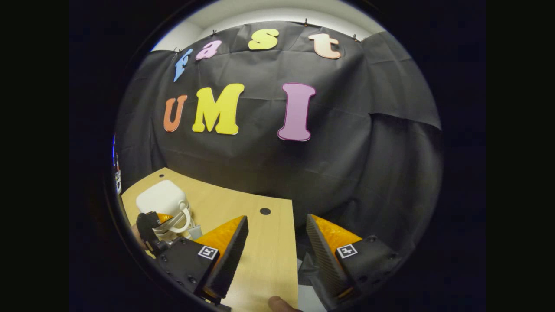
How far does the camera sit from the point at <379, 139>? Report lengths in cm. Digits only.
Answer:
60.3
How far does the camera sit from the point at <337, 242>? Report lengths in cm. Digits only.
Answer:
8.4
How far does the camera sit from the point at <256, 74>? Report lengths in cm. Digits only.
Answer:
58.4
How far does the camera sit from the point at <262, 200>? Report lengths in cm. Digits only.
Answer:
76.4
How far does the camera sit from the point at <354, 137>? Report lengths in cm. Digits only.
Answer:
67.3
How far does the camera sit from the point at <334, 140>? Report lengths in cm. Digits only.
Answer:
68.3
